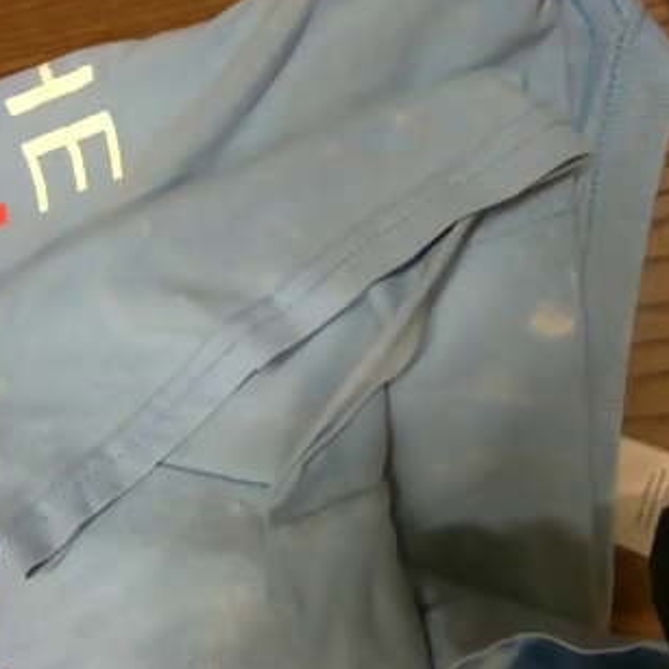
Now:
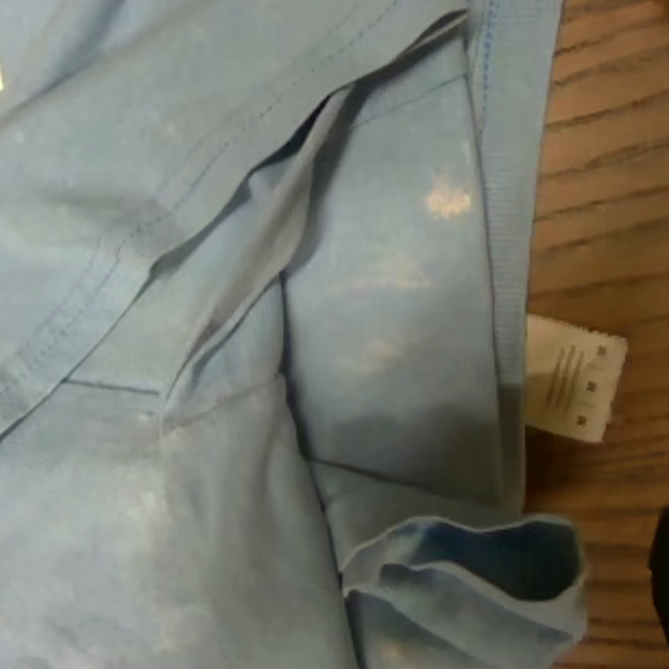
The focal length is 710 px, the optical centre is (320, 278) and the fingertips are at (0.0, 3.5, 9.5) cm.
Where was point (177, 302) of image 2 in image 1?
[279, 396]
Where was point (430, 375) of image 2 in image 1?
[526, 488]
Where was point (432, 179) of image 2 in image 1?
[538, 302]
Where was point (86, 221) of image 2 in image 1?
[200, 312]
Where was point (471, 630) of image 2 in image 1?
out of view
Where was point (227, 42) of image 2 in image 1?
[359, 161]
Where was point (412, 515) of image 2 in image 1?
[520, 631]
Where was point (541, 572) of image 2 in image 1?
out of view
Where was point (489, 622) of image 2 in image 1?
out of view
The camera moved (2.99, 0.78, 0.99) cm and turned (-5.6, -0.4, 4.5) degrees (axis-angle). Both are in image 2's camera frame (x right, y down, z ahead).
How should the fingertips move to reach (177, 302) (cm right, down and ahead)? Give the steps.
Same point in image 1: (279, 396)
Lens distortion: small
Corrected for the turn = (279, 396) rotated by (5.6, 0.4, -4.5) degrees = (291, 328)
Parallax in x = 291 - 177 = 114 px
Pixels from centre = 291 - 320 = -29 px
Depth = (focal length * move right - pixels from centre * move ahead) / parallax = (710 * 2.99 - (-29) * 0.99) / 114 = (2122.9 - (-28.71)) / 114 = 2151.61 / 114 = 18.9 cm
Right of the camera = (x - centre x) * depth / focal length = (177 - 320) * 18.9 / 710 = -3.8 cm
Down from the camera = (y - centre y) * depth / focal length = (302 - 278) * 18.9 / 710 = 0.6 cm
From the fingertips = (right, down, depth) - fingertips = (-3.8, 0.6, 18.9) - (0.0, 3.5, 9.5) = (-3.8, -2.9, 9.4) cm
Between the fingers? no
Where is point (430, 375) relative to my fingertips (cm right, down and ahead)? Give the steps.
Same point in image 1: (526, 488)
Lens distortion: small
Corrected for the turn = (526, 488) rotated by (5.6, 0.4, -4.5) degrees = (540, 398)
Parallax in x = 540 - 430 = 110 px
Pixels from centre = 540 - 320 = 220 px
Depth = (focal length * move right - pixels from centre * move ahead) / parallax = (710 * 2.99 - 220 * 0.99) / 110 = (2122.9 - 217.8) / 110 = 1905.1 / 110 = 17.3 cm
Right of the camera = (x - centre x) * depth / focal length = (430 - 320) * 17.3 / 710 = 2.7 cm
Down from the camera = (y - centre y) * depth / focal length = (375 - 278) * 17.3 / 710 = 2.4 cm
From the fingertips = (right, down, depth) - fingertips = (2.7, 2.4, 17.3) - (0.0, 3.5, 9.5) = (2.7, -1.1, 7.8) cm
Between the fingers? no
